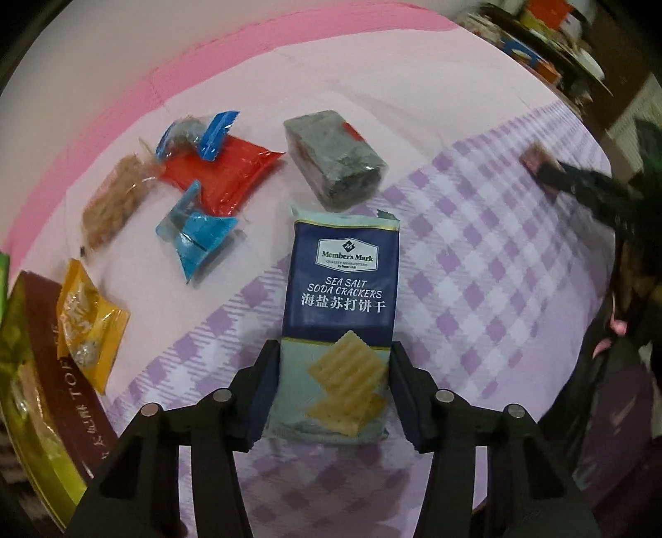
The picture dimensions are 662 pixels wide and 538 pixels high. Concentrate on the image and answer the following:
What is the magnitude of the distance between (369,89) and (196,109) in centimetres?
16.0

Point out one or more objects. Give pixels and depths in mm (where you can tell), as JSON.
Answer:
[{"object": "tin", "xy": [49, 385]}, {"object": "small bag", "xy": [89, 326]}, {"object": "cloth", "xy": [475, 265], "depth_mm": 137}, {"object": "flat packet", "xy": [223, 174], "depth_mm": 137}, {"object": "wrapped block", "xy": [335, 164], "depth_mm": 124}, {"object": "cracker pack", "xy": [341, 318], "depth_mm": 109}]

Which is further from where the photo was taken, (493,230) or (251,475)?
(493,230)

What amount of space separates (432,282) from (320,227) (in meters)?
0.068

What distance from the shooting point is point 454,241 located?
0.141 metres

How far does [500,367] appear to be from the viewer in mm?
121

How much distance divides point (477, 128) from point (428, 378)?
0.217m

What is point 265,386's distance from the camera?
0.292ft

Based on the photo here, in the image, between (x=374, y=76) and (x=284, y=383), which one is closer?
(x=284, y=383)

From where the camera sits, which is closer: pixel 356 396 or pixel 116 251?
pixel 356 396

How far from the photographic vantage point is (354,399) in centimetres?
10.1

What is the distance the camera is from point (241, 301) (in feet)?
0.423

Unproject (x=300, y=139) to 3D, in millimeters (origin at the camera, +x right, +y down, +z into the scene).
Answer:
(-18, -81, 129)

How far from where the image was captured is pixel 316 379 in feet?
0.340

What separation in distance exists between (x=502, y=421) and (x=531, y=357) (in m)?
0.098

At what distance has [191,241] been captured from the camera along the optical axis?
119 millimetres

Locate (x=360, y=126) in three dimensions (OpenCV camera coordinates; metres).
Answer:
(0.021, -0.114, 0.163)

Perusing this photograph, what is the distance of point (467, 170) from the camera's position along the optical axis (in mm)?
156
